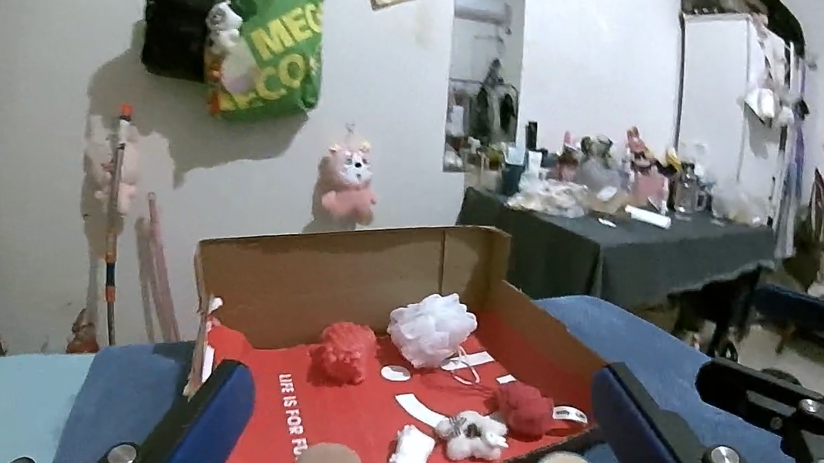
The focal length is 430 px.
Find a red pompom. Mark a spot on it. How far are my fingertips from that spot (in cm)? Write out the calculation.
Where the fingertips would meet: pixel (419, 356), depth ≈ 13.1 cm
Red pompom: pixel (349, 345), depth ≈ 40.7 cm
Ahead = object depth − fingertip depth = 40.7 − 13.1 = 27.6 cm
Right of the fingertips ≈ -7.0 cm
Down from the fingertips ≈ 6.4 cm
Distance = √(ahead² + right² + down²) = √(27.6² + (-7.0)² + 6.4²) = 29.2 cm
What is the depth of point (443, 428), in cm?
34.9
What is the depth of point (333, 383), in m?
0.414
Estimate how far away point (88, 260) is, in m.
1.063
